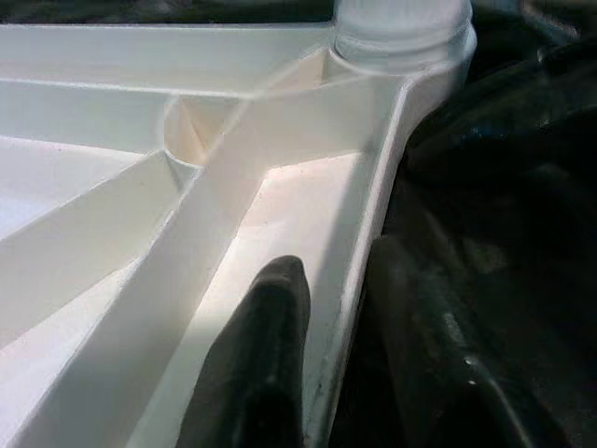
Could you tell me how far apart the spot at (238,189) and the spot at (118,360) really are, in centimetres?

approx 7.6 centimetres

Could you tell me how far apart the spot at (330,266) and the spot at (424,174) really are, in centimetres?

approx 4.7 centimetres

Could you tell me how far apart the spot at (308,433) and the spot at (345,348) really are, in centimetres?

approx 1.9 centimetres

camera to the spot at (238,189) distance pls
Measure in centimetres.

Maybe 15.3 centimetres.

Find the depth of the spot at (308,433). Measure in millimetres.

I'd estimate 74 millimetres.

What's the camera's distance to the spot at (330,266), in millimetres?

It's about 131 millimetres away.

